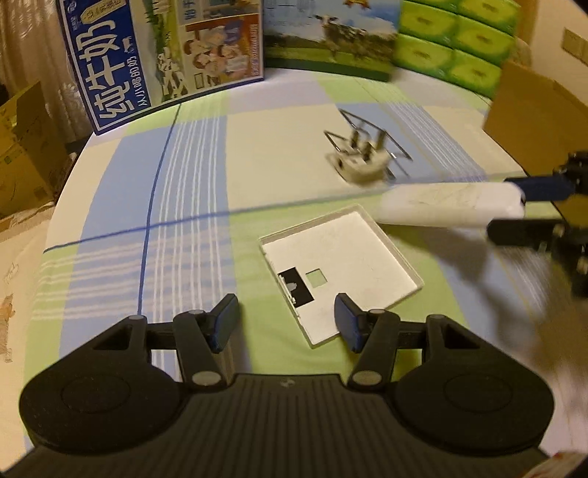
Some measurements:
**Question:** How far off is the point at (103, 161) from whoever took this picture?
**Answer:** 10.6 inches

**Question:** Distance from camera: which is greater, the point at (65, 119) or the point at (166, 330)?
**Answer:** The point at (65, 119)

**Question:** How distant is the point at (103, 324) from the point at (286, 34)?
**Answer:** 19.0 inches

